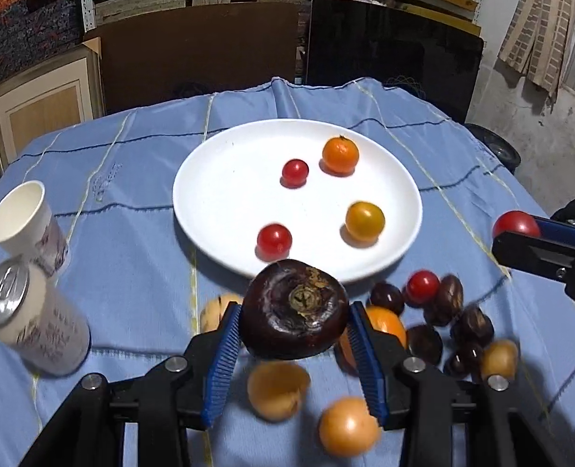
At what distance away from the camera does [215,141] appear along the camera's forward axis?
0.333 meters

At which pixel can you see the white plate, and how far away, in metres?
[213,195], 0.303 metres

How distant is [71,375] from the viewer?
0.552ft

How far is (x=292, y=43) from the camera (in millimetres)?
1039

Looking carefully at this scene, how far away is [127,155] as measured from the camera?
14.37 inches

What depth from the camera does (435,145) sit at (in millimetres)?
429

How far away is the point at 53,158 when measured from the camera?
359 millimetres

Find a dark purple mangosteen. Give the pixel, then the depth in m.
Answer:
[293,310], 0.106 m

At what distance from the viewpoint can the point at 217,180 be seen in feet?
1.046

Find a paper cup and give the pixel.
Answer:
(27,223)

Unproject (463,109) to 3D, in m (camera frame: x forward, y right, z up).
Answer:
(1.309, 0.985, 0.707)

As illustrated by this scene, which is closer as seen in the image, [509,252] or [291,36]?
[509,252]

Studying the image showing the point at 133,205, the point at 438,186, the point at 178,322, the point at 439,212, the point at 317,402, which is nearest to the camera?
the point at 317,402

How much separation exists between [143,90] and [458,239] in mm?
1226

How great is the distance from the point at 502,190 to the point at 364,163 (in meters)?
0.231

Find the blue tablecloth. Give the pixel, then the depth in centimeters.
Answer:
[132, 229], 27.3 centimeters

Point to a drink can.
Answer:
[36,319]

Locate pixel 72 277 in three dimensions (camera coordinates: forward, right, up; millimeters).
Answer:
(228, -213, -42)

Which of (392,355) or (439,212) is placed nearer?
(392,355)

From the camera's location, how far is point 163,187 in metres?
0.321

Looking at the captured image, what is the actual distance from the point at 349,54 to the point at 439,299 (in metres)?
1.174

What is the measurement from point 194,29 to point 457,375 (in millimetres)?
1276
